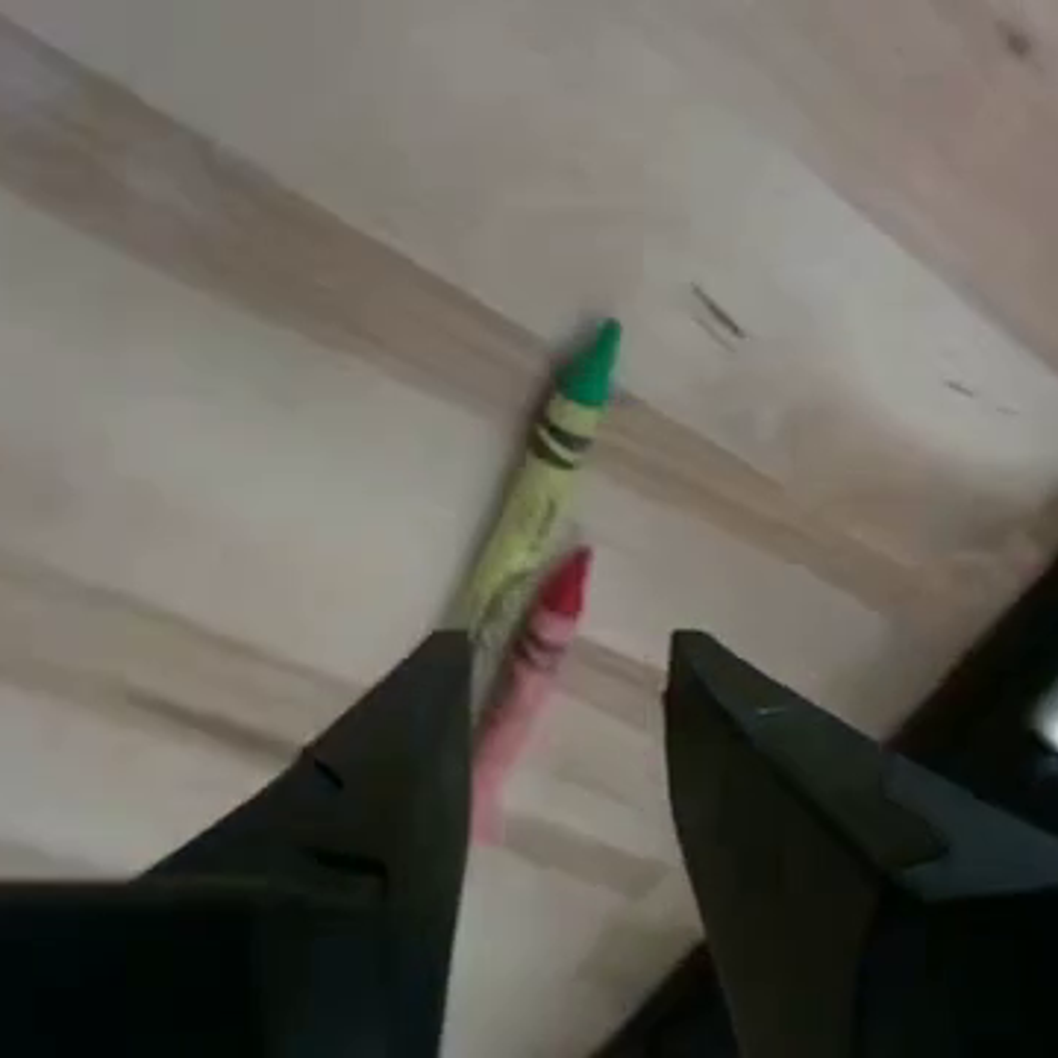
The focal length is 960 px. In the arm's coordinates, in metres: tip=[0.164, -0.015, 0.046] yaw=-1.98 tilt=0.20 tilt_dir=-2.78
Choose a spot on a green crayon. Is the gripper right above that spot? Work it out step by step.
Green crayon: at (548, 489)
Where the gripper would land: (509, 467)
Gap right in the image: about 0.006 m
Gap up in the image: about -0.002 m
Image right, in the arm's axes = (cos(yaw), sin(yaw)) = (cos(-1.98), sin(-1.98)) = (-0.398, -0.917)
Image up, in the arm's axes = (-sin(yaw), cos(yaw)) = (0.917, -0.398)
Move = gap right * image right + gap up * image up = 0.006 * (-0.398, -0.917) + (-0.002) * (0.917, -0.398) = (-0.004, -0.005) m
Target = tip + move = (0.164, -0.015) + (-0.004, -0.005) = (0.160, -0.020) m
Distance to move = sqrt((-0.004)^2 + (-0.005)^2) = 0.006 m
Lined up (within 0.02 m)? 0.006 < 0.02, so yes
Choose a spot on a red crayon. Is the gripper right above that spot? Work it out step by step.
Red crayon: at (530, 668)
Where the gripper would land: (509, 467)
Gap right in the image: about 0.004 m
Gap up in the image: about -0.040 m
Image right, in the arm's axes = (cos(yaw), sin(yaw)) = (cos(-1.98), sin(-1.98)) = (-0.398, -0.917)
Image up, in the arm's axes = (-sin(yaw), cos(yaw)) = (0.917, -0.398)
Move = gap right * image right + gap up * image up = 0.004 * (-0.398, -0.917) + (-0.040) * (0.917, -0.398) = (-0.038, 0.012) m
Target = tip + move = (0.164, -0.015) + (-0.038, 0.012) = (0.126, -0.003) m
Distance to move = sqrt((-0.038)^2 + 0.012^2) = 0.040 m
Lined up (within 0.02 m)? 0.040 >= 0.02, so no
